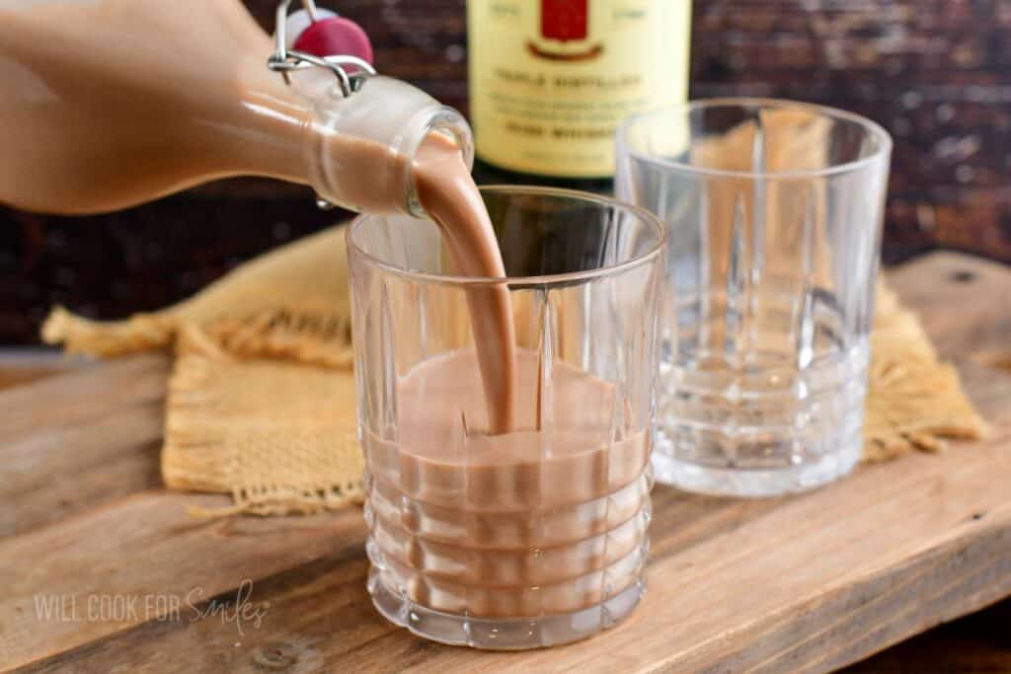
- 26 cm: is the bottle cap farther than that from the camera? Reply YES or NO.
- YES
- depth check: the spot at pixel (831, 556) vs the glass rim at (520, 279), which is farther
Tell me briefly.
- I think the spot at pixel (831, 556).
- camera to the spot at pixel (833, 529) longer than camera to the ribbed glass tumbler at (561, 446)? Reply YES or NO.
- YES
- i need the depth for the glass base at (502, 626)
Tell me briefly.
- About 57.9 cm.
